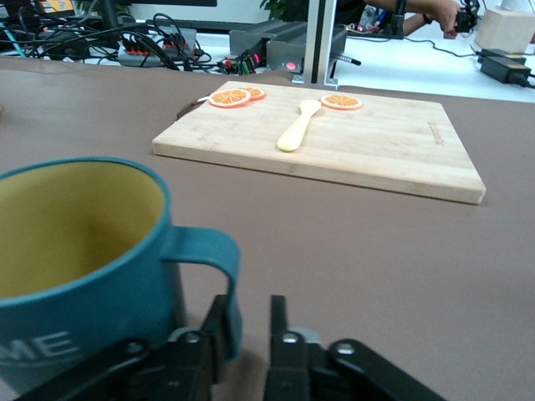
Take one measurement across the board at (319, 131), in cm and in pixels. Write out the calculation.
Physical span ≈ 32.8 cm
Opposite edges: (188, 111), (468, 155)
Span in the image = sqrt((468 - 188)^2 + (155 - 111)^2) = 283 px
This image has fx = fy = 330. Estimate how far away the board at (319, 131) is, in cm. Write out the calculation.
Distance = focal length * physical span / span in the image = 330 * 32.8 / 283 = 38.2 cm
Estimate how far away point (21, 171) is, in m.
0.13
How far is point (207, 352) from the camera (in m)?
0.12
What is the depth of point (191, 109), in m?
0.46
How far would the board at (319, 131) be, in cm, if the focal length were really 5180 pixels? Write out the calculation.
Distance = focal length * physical span / span in the image = 5180 * 32.8 / 283 = 600.4 cm
